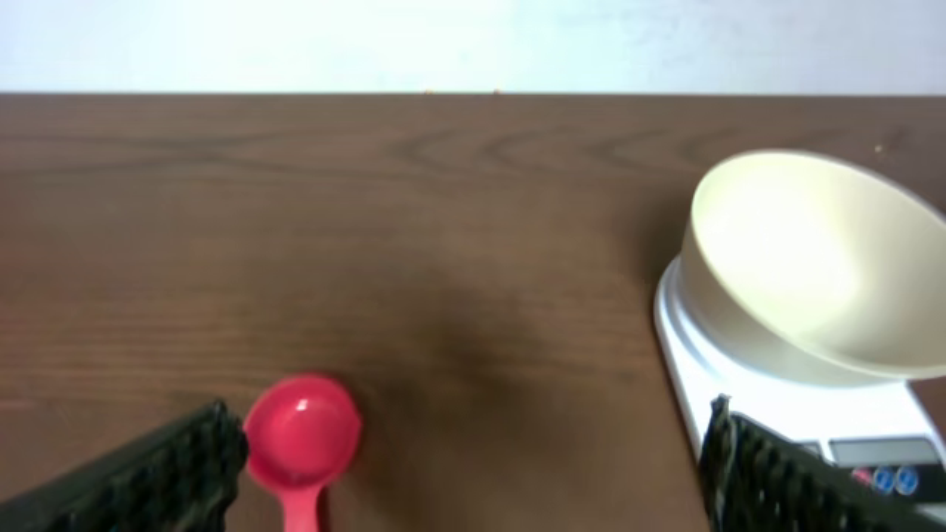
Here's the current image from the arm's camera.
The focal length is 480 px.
Should the operator aim the camera further left or right to frame the scale seen at [862, 426] in the middle?
right
Is less or more of the scale seen at [862, 426] found on the photo's right half than on its left half?
more
